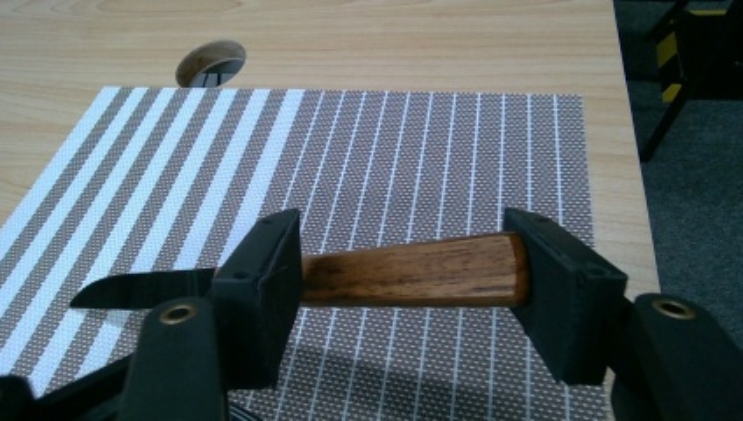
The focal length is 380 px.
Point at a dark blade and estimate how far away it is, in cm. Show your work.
Location: (132, 292)
Opposite edges: (141, 274), (144, 308)
Size in pixels = √((144 − 141)² + (308 − 274)²) = 34 px
Real size ≈ 1.4 cm
Distance from the camera = focal length × real size ÷ size in pixels = 380 × 1.4 ÷ 34 = 15.6 cm
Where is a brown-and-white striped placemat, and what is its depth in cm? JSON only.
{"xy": [400, 167], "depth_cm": 19.1}
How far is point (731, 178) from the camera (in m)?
0.85
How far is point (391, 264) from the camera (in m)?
0.09
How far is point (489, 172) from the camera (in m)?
0.18
